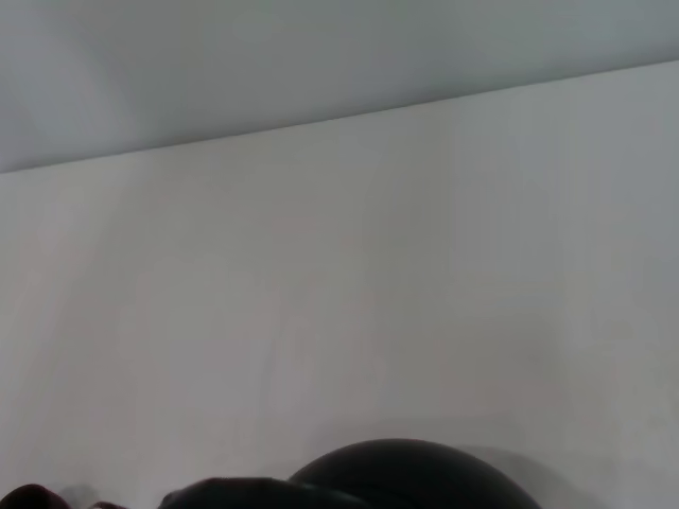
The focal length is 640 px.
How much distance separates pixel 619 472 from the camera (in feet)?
0.922

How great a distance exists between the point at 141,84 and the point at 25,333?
0.729 ft

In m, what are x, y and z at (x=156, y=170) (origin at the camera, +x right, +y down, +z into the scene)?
(-0.168, -0.076, 0.572)

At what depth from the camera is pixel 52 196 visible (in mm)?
614

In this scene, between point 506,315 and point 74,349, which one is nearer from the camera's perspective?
point 506,315

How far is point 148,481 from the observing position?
37.6cm

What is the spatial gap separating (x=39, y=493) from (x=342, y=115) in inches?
13.48

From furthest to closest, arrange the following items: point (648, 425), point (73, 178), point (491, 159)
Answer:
point (73, 178) > point (491, 159) > point (648, 425)

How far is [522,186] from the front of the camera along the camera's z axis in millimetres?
398

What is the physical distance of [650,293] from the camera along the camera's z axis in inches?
12.77

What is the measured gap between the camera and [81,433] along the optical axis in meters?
0.420

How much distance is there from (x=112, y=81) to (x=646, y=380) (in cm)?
46.5

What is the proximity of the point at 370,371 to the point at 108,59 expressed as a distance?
1.142 ft

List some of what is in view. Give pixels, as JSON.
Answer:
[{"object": "teapot", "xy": [414, 475]}]

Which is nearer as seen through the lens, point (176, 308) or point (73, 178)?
point (176, 308)

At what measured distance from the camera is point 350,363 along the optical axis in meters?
0.369

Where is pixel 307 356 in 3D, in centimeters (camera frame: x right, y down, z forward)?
(-2.4, 6.1, 38.5)

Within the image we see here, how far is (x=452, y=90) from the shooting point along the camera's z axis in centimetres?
48.6
